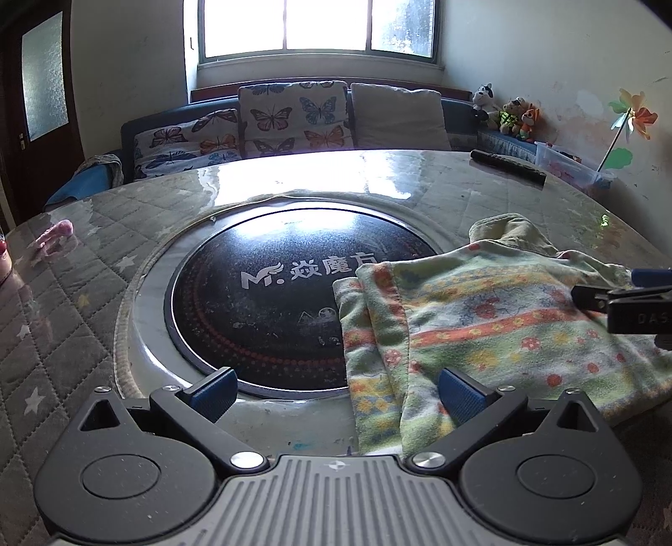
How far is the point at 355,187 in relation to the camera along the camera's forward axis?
1.273ft

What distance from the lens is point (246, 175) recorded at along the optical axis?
1.408 ft

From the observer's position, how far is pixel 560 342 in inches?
6.19

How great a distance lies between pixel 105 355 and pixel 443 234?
0.318 m

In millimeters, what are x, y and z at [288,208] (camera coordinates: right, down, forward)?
(-57, -97, 339)

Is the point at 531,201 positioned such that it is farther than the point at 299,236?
Yes

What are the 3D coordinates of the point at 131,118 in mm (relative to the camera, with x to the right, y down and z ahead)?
(-1243, -1058, 1337)

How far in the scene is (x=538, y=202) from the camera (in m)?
0.403

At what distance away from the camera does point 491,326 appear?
177 millimetres

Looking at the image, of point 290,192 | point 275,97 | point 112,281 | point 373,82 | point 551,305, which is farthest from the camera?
point 373,82

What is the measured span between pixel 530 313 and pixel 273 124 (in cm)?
164.9

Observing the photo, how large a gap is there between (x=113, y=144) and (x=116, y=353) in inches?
77.69

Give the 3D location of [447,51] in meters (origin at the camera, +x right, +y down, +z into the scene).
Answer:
(0.961, -2.171, 2.017)

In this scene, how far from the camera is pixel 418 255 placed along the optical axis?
274mm

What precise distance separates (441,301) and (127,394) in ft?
0.686

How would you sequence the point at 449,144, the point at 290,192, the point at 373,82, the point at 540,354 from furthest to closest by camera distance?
1. the point at 373,82
2. the point at 449,144
3. the point at 290,192
4. the point at 540,354

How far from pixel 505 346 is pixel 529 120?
2.047 metres

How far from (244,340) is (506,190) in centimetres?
44.2

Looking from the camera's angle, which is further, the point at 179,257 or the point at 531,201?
the point at 531,201

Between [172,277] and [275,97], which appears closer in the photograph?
[172,277]

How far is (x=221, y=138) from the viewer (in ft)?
4.686

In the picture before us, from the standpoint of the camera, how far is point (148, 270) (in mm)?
249

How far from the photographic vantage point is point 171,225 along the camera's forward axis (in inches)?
12.10
